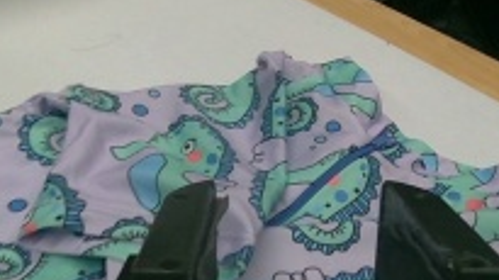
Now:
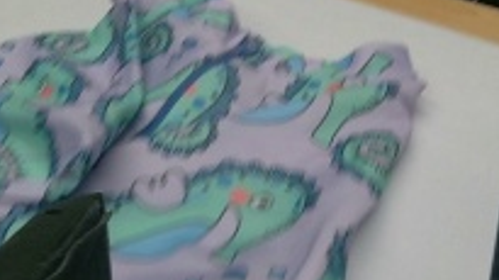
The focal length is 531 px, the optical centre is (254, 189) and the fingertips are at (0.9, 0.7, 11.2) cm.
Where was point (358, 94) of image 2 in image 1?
out of view
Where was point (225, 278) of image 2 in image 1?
out of view
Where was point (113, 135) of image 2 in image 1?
[265, 222]
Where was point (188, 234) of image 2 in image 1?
out of view
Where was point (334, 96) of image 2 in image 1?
[477, 215]
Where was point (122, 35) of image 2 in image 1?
[268, 105]
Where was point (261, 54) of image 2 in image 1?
[399, 148]
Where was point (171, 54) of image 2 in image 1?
[315, 135]
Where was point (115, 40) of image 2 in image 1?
[255, 105]
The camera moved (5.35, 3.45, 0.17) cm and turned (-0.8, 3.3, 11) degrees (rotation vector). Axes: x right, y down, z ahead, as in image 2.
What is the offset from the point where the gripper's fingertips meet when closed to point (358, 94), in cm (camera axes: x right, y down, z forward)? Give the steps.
In image 1: out of view, so can't triangulate
Estimated depth: about 25.8 cm
Right of the camera = (x - centre x) * depth / focal length = (358 - 254) * 25.8 / 531 = 5.1 cm
Down from the camera = (y - centre y) * depth / focal length = (94 - 189) * 25.8 / 531 = -4.6 cm
Offset = (right, down, depth) - fingertips = (5.1, -4.6, 25.8) - (0.9, 0.7, 11.2) = (4.2, -5.3, 14.6) cm
Between the fingers? no
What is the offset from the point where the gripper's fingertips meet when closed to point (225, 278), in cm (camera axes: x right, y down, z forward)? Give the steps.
In image 1: out of view, so can't triangulate
Estimated depth: about 17.8 cm
Right of the camera = (x - centre x) * depth / focal length = (225 - 254) * 17.8 / 531 = -1.0 cm
Down from the camera = (y - centre y) * depth / focal length = (278 - 189) * 17.8 / 531 = 3.0 cm
Offset = (right, down, depth) - fingertips = (-1.0, 3.0, 17.8) - (0.9, 0.7, 11.2) = (-1.9, 2.3, 6.6) cm
Between the fingers? no
